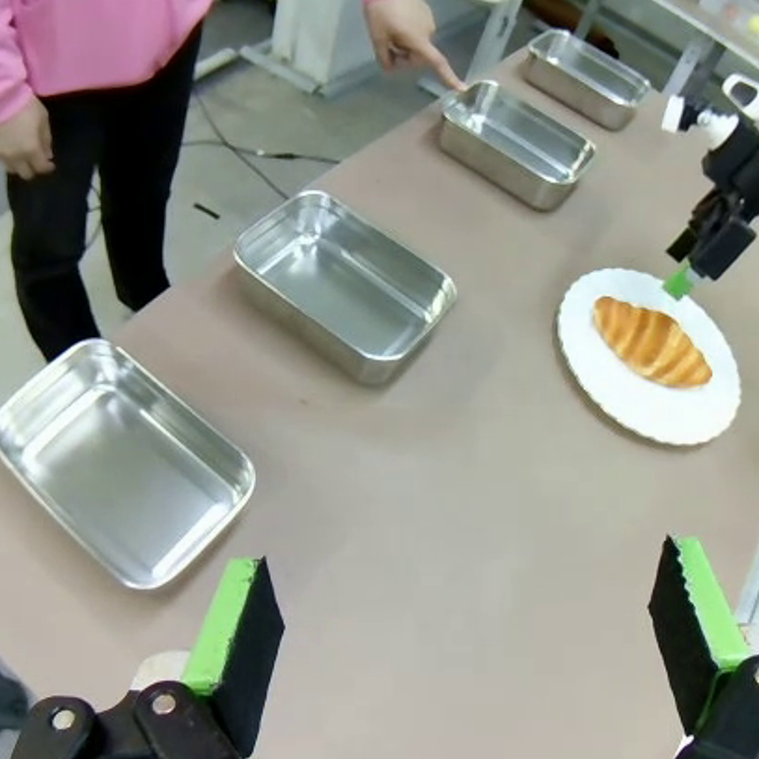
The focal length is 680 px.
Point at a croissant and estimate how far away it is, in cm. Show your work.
Pixel: (648, 340)
Opposite edges: (606, 297), (694, 386)
Size in pixels = √((694 − 606)² + (386 − 297)²) = 125 px
Physical size ≈ 13.5 cm
Distance from the camera = focal length × physical size / size in pixels = 680 × 13.5 / 125 = 73.4 cm
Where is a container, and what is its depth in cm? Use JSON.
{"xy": [336, 282], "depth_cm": 64.3}
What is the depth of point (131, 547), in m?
0.46
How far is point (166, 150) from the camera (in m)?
1.11
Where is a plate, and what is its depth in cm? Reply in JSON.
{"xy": [668, 414], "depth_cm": 65.7}
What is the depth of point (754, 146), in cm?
52.1
